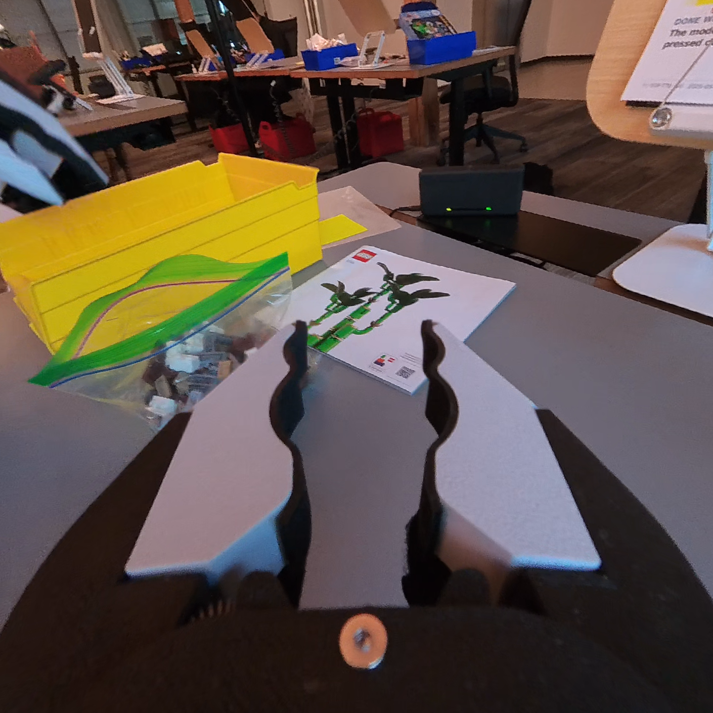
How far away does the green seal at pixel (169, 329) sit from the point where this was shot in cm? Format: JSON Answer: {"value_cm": 21.8}
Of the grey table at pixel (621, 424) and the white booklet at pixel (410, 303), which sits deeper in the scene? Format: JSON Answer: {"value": "white booklet"}
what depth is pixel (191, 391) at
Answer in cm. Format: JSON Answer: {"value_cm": 26.4}
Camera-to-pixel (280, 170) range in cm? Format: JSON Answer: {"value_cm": 47.6}
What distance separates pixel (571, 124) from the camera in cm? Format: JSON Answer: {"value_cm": 346.3}
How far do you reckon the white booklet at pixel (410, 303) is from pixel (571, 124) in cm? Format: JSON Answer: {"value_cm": 407.1}
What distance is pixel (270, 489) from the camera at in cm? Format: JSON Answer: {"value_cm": 7.5}
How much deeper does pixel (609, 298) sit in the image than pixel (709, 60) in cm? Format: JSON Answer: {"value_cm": 9.8}
